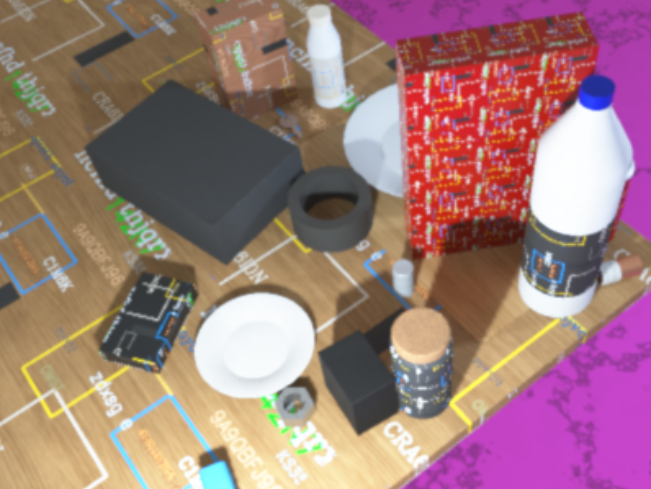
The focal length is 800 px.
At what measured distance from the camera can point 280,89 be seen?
1.17 m

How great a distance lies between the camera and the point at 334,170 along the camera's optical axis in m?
1.03

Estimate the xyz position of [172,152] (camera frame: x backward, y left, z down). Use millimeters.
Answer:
(-1046, 198, -118)

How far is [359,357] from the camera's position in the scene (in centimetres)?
82.9

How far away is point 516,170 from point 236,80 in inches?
17.15

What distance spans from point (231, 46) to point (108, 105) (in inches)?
10.40

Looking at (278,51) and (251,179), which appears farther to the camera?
(278,51)

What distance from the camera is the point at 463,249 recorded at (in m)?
0.99

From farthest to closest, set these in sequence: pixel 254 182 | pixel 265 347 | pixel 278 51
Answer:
1. pixel 278 51
2. pixel 254 182
3. pixel 265 347

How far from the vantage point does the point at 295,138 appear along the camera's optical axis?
115.0 centimetres

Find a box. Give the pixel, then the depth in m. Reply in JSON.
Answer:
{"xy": [249, 53], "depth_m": 1.100}

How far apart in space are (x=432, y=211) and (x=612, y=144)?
0.812ft

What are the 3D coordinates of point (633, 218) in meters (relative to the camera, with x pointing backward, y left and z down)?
(-2.030, -0.793, -0.068)

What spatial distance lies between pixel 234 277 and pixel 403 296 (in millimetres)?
215

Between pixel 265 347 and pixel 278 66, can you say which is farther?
pixel 278 66

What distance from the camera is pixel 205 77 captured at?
125.3cm

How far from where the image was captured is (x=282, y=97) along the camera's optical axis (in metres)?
1.18

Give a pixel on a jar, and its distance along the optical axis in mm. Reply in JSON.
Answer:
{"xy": [422, 362], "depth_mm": 761}

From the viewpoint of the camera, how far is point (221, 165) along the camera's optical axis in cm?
102.2
